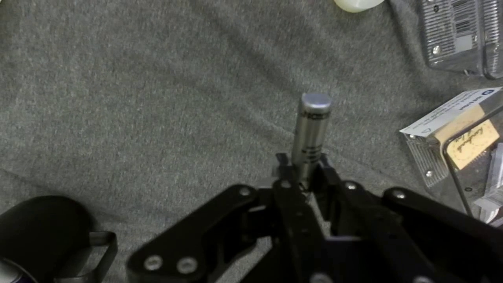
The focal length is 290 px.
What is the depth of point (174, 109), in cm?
27.6
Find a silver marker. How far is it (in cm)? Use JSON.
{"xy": [310, 134], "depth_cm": 14.3}
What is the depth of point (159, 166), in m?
0.285
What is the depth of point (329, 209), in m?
0.135
